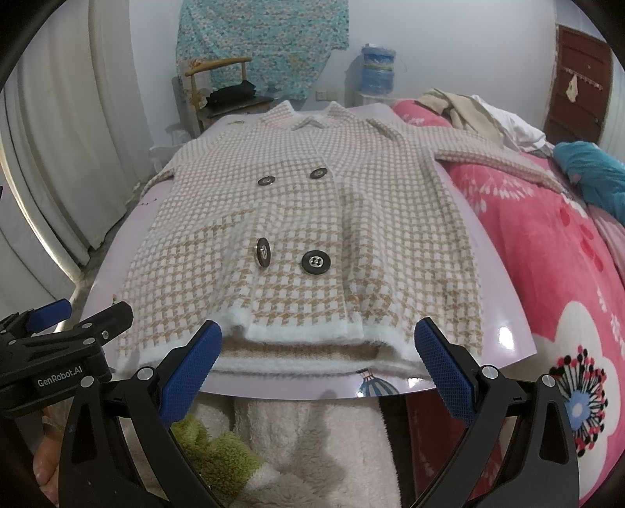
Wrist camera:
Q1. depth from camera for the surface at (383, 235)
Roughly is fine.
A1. 253mm.

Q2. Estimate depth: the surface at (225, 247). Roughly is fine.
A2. 241mm.

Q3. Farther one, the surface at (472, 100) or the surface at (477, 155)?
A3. The surface at (472, 100).

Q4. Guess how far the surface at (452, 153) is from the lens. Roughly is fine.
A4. 370mm.

